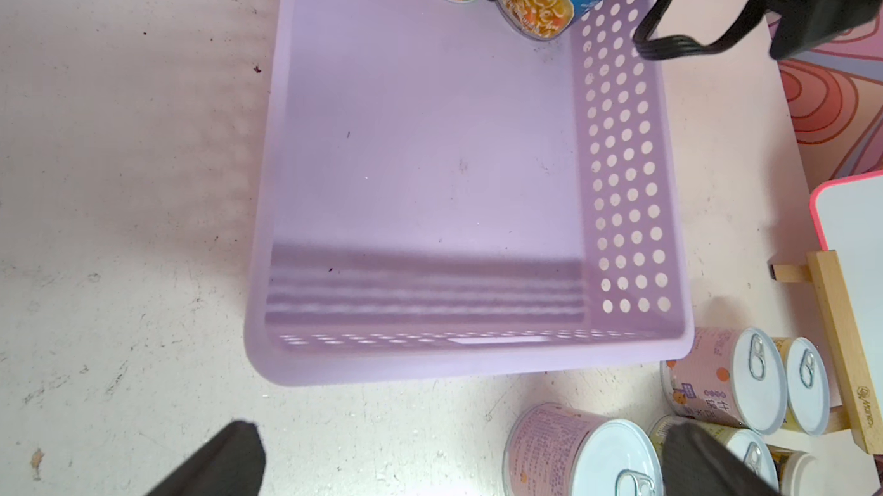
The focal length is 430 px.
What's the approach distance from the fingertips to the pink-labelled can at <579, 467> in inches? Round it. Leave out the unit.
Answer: 3
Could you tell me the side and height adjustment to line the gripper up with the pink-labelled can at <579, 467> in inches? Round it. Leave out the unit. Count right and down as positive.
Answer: 3, 5
